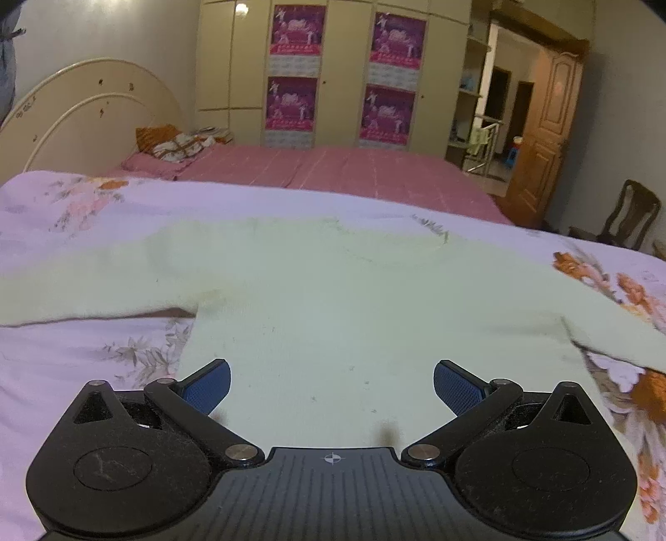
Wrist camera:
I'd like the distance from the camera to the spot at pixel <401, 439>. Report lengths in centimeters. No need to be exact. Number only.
16
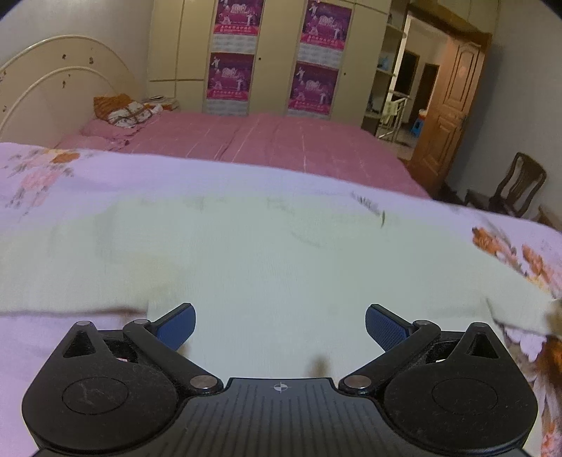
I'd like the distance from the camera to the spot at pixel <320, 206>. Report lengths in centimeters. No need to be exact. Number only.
31
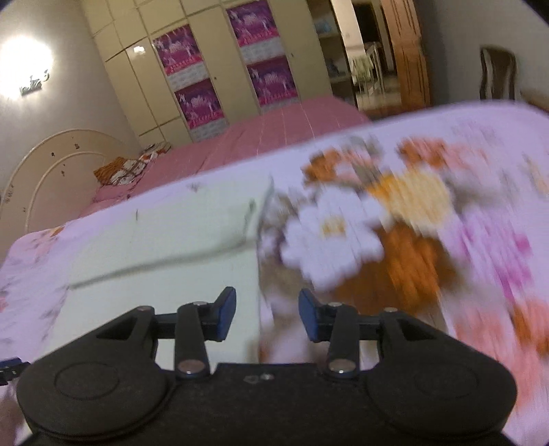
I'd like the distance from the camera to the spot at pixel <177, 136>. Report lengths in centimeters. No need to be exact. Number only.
240
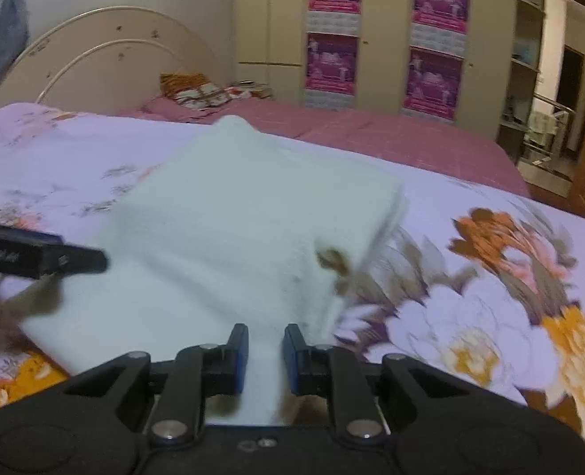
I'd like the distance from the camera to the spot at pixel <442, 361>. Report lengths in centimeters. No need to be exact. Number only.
16
